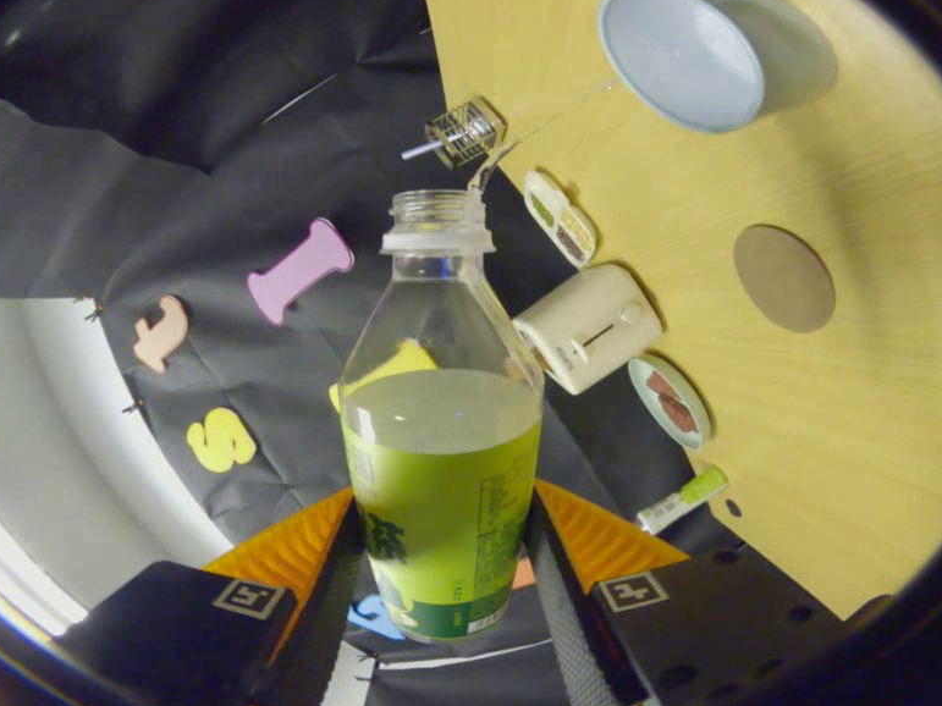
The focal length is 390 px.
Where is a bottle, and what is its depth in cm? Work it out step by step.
Position in the image: (442, 376)
Edge pixels: (342, 416), (540, 416)
Apparent span = 540 − 342 = 198 px
True span ≈ 5.3 cm
Depth = focal length × true span ÷ apparent span = 390 × 5.3 ÷ 198 = 10.4 cm
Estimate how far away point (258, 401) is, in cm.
91.0
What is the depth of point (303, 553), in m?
0.084
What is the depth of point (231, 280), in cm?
90.5
